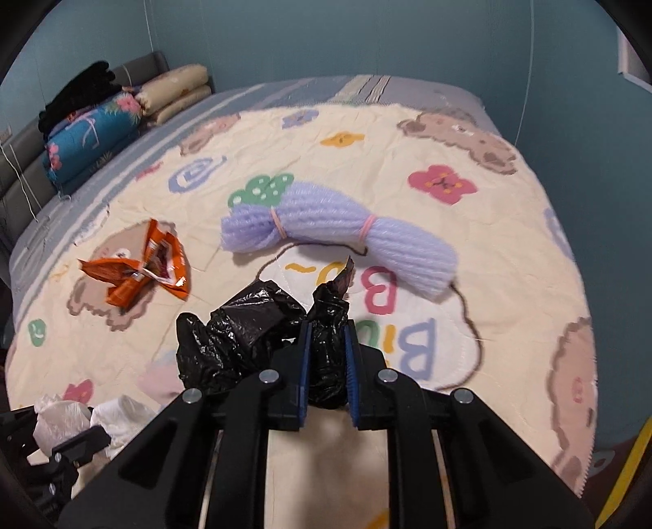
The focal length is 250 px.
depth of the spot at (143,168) About 60 centimetres from the camera.
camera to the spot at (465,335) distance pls Somewhere near 16 centimetres.
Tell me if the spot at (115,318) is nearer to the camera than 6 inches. No
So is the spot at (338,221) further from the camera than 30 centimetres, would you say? No
